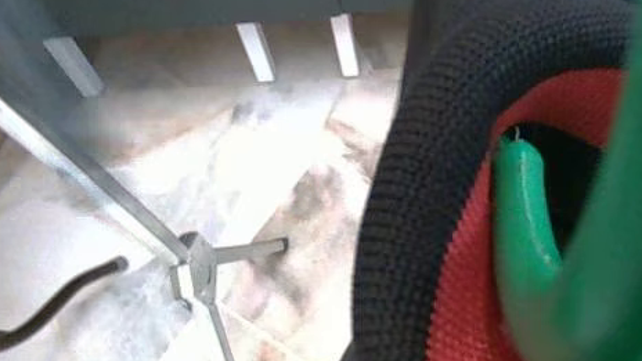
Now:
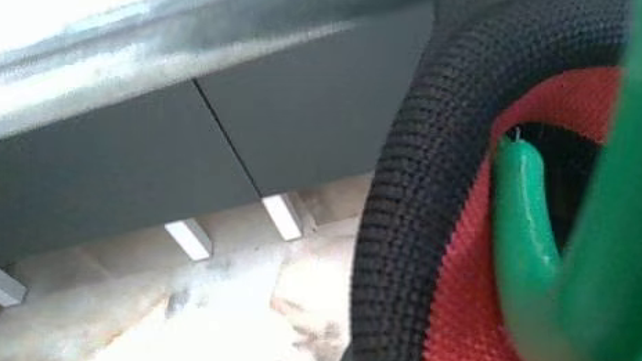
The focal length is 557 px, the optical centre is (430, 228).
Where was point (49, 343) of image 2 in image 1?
[124, 129]
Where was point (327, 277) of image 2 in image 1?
[377, 111]
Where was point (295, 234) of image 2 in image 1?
[354, 72]
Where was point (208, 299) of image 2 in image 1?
[269, 113]
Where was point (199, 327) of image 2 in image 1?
[261, 132]
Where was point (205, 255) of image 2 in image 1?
[270, 78]
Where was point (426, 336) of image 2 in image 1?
moved
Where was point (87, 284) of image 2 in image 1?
[161, 88]
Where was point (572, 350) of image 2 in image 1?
moved
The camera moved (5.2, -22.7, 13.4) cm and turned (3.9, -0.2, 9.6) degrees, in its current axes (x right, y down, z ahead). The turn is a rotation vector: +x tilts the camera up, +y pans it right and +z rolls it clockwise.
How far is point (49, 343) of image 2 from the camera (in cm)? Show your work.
Match in image 1: (124, 129)
Lens distortion: small
Without the rotation = (124, 129) rotated by (-3.9, 0.2, -9.6) degrees = (120, 219)
Shift in y = 219 - 343 = -124 px
Pixels from centre = 219 - 228 = -9 px
Depth = (focal length * move down - pixels from centre * move ahead) / shift = (557 * (-22.7) - (-9) * 13.4) / (-124) = (-12643.9 - (-120.6)) / (-124) = -12523.3 / (-124) = 101.0 cm
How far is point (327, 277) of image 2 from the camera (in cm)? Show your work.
Match in image 1: (377, 111)
Lens distortion: small
Without the rotation = (377, 111) rotated by (-3.9, 0.2, -9.6) degrees = (364, 160)
Shift in y = 160 - 277 = -117 px
Pixels from centre = 160 - 228 = -68 px
Depth = (focal length * move down - pixels from centre * move ahead) / shift = (557 * (-22.7) - (-68) * 13.4) / (-117) = (-12643.9 - (-911.2)) / (-117) = -11732.7 / (-117) = 100.3 cm
